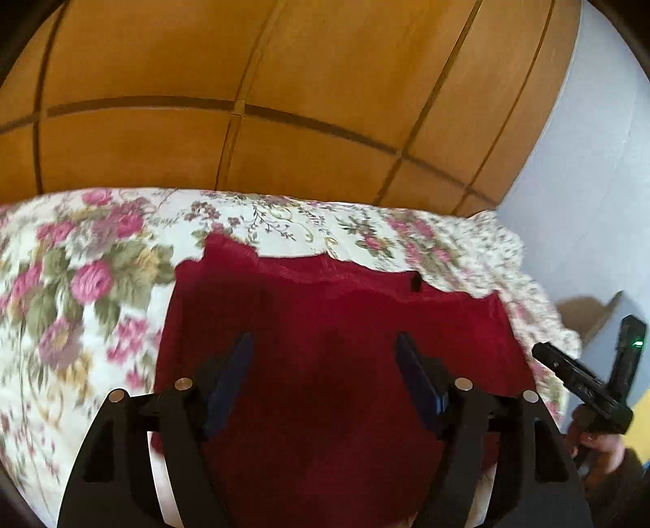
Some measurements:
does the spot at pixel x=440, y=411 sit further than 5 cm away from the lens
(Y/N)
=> Y
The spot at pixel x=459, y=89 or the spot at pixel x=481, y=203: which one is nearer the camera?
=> Checking the spot at pixel x=459, y=89 against the spot at pixel x=481, y=203, the one with less depth is the spot at pixel x=459, y=89.
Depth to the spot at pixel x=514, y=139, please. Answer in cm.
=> In this image, the depth of the spot at pixel x=514, y=139 is roughly 65.7 cm.
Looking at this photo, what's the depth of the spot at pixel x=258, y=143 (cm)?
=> The depth of the spot at pixel x=258, y=143 is 39.1 cm.
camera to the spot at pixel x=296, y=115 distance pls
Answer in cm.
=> The spot at pixel x=296, y=115 sits 37.9 cm from the camera.
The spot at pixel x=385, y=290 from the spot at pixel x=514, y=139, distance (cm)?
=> The straight-line distance between the spot at pixel x=385, y=290 and the spot at pixel x=514, y=139 is 92.7 cm.
